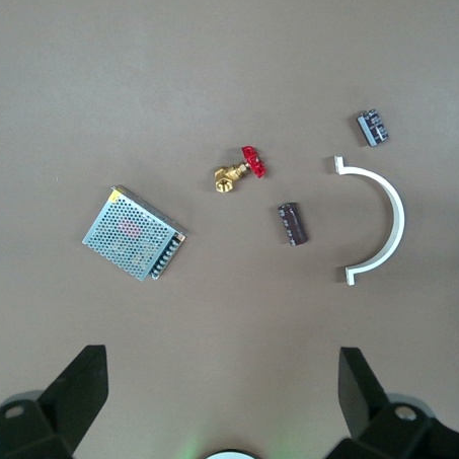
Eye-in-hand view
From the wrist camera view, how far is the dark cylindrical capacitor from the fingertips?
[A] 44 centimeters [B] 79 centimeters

[A] 44 centimeters

